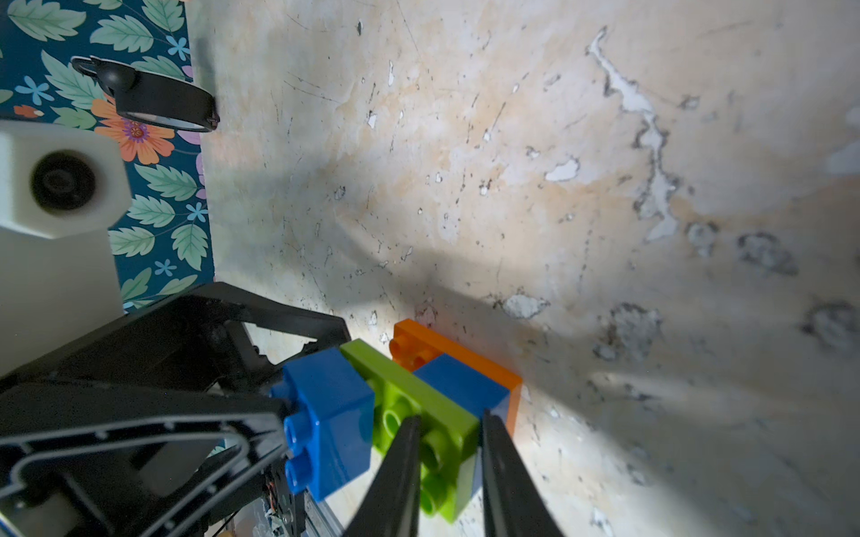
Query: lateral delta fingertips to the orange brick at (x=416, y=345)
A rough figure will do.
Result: Roughly 1 cm left for the orange brick at (x=416, y=345).
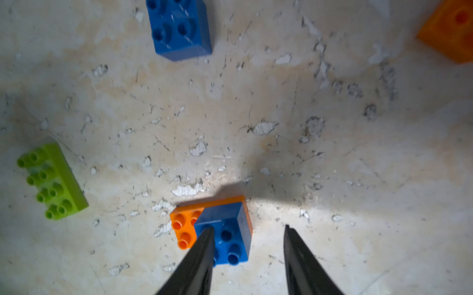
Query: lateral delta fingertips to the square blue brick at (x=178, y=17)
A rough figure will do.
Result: Roughly 4 cm left for the square blue brick at (x=178, y=17).
